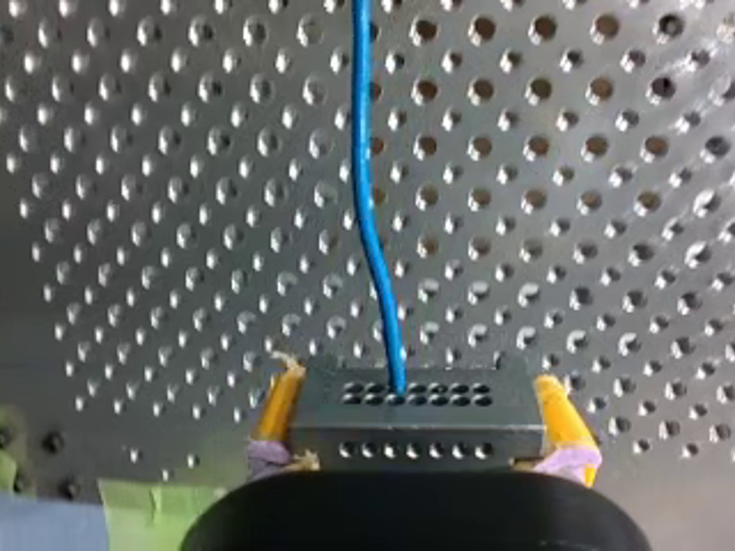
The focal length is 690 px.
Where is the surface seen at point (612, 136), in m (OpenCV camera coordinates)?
(0.082, -0.047, 0.229)

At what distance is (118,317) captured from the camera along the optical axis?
30.9cm

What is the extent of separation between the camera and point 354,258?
272 millimetres

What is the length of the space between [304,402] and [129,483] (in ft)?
0.88

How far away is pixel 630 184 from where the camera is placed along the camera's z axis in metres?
0.23

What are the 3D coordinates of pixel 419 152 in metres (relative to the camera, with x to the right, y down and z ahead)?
(0.019, -0.044, 0.248)

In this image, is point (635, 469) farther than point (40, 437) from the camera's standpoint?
No

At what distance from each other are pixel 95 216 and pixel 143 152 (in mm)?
38

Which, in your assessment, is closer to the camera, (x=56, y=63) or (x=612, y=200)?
(x=612, y=200)

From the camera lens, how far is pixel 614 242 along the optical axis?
0.799ft

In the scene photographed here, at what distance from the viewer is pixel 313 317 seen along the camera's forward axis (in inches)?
11.28

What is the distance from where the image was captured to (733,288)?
24.0 cm

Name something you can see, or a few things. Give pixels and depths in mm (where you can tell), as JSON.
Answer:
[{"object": "connector", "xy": [419, 407], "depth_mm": 113}, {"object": "blue cable", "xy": [364, 173]}, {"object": "perforated desk", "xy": [664, 230], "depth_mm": 238}]

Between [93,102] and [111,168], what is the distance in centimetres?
2.5

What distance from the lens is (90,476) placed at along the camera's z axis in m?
0.35

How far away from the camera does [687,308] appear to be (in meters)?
0.25
